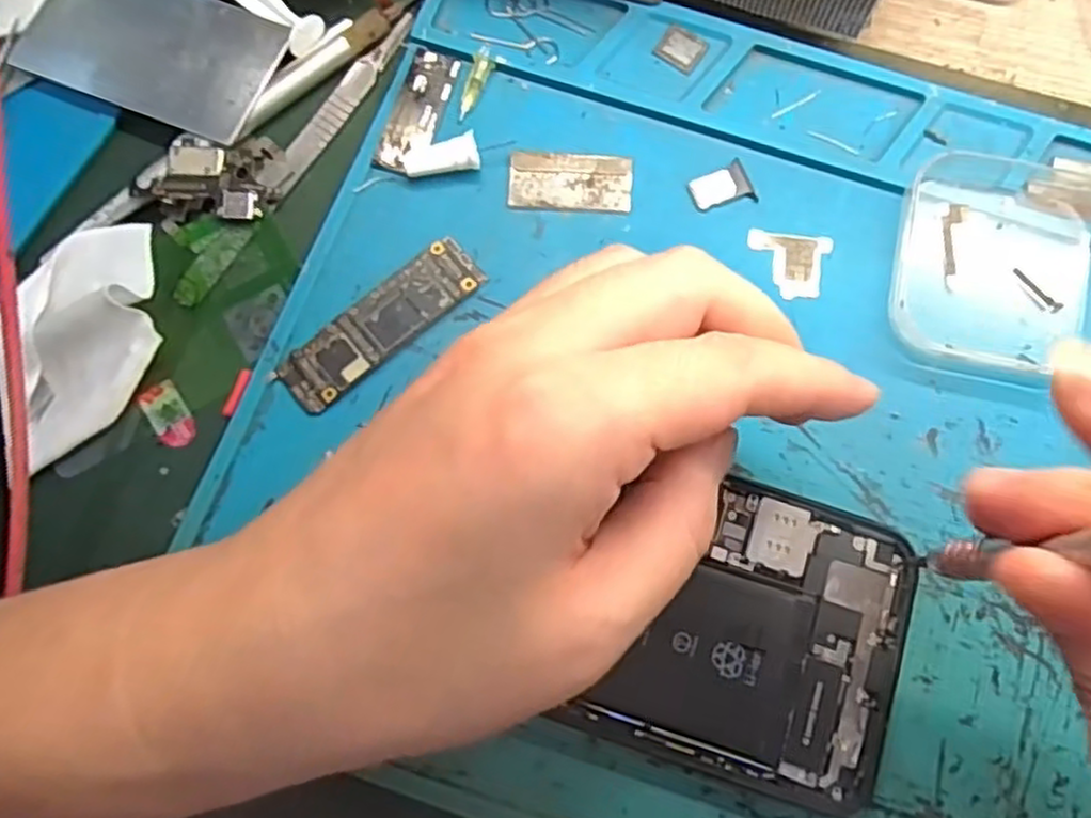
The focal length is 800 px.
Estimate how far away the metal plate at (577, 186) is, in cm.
25.0
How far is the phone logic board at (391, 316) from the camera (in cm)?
23.5
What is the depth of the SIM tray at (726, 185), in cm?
25.1
